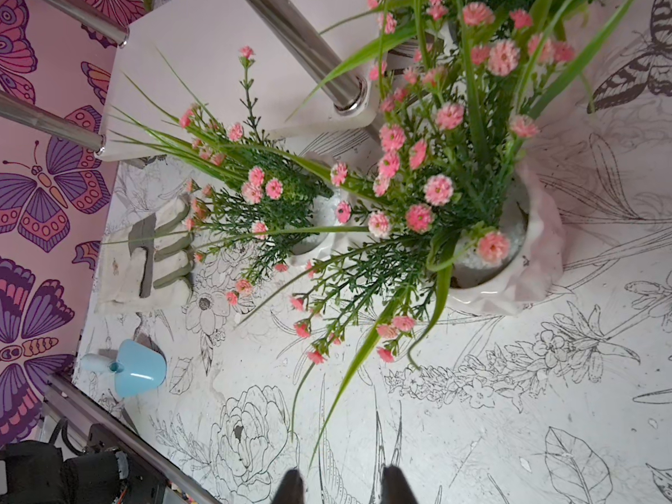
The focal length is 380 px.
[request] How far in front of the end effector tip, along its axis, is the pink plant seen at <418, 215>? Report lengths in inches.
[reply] 3.4 inches
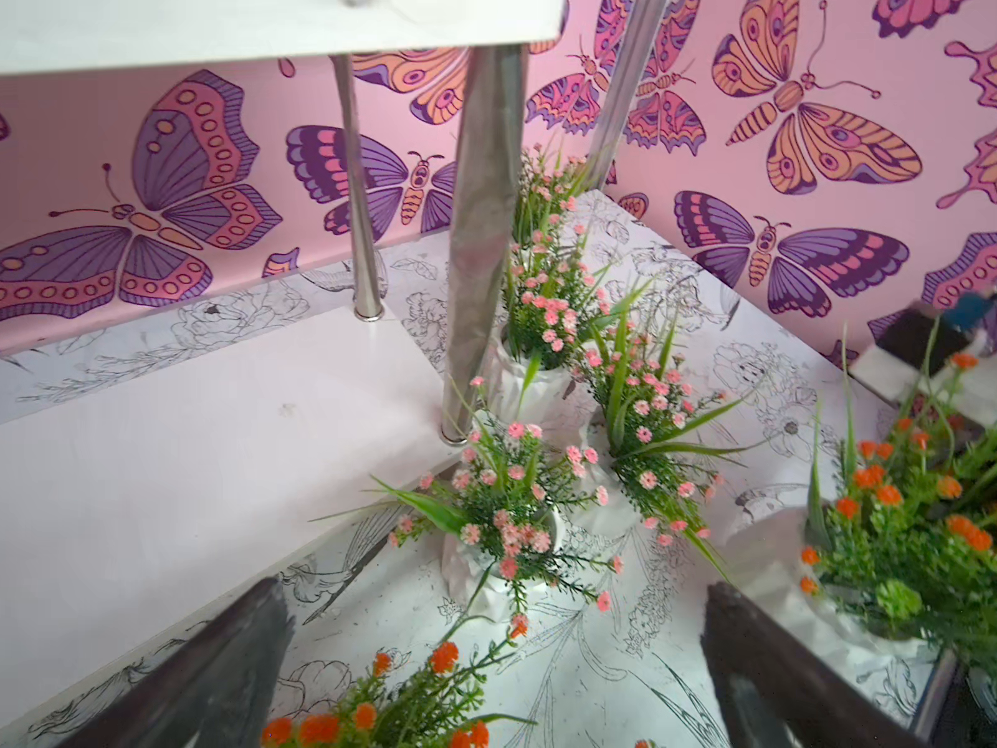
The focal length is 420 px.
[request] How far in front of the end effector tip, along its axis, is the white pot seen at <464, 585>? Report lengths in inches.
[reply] 5.5 inches
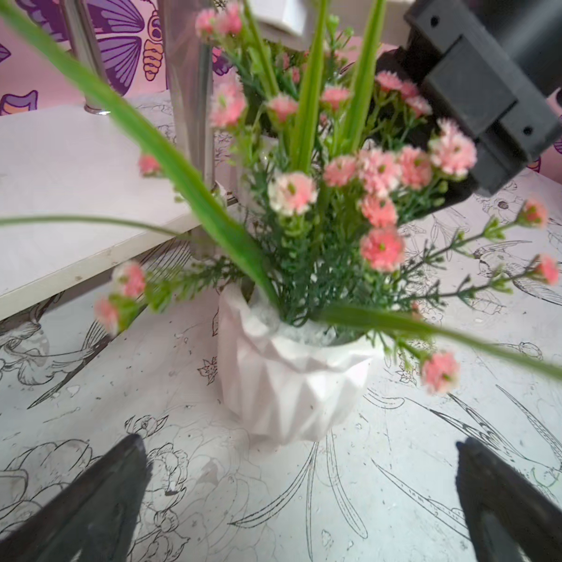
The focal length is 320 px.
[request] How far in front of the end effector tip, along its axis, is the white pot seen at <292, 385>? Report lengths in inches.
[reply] 1.9 inches
